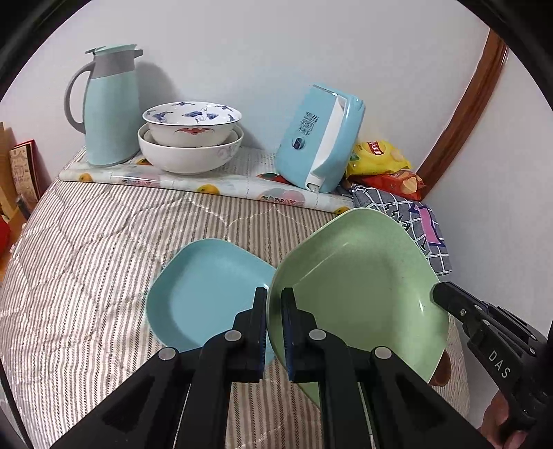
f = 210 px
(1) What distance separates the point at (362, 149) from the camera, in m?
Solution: Around 0.441 m
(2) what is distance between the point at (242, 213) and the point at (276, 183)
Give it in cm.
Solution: Around 9.1 cm
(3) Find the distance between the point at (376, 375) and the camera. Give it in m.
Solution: Around 0.055 m
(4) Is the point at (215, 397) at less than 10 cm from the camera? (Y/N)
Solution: Y
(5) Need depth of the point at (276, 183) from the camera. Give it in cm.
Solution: Around 37.2 cm
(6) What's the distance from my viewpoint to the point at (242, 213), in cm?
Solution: Around 33.1 cm
